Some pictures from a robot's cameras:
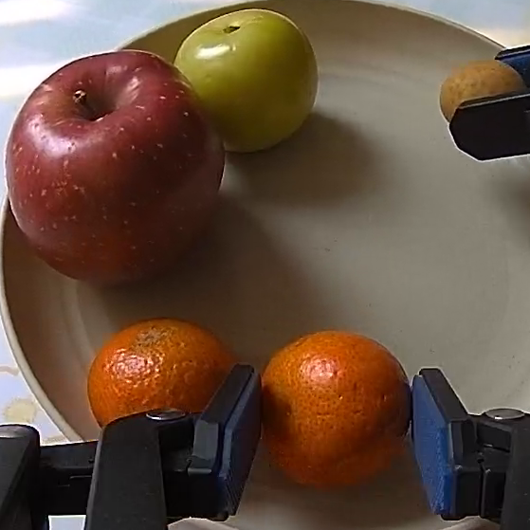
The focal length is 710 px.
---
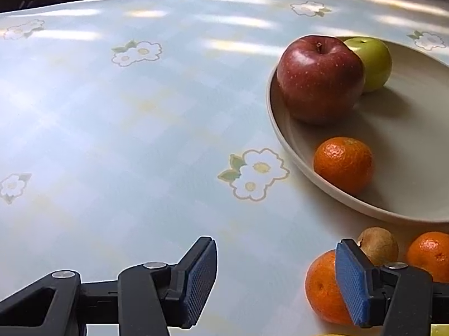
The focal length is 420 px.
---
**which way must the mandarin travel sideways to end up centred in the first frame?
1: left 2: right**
2

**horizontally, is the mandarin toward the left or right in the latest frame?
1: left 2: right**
2

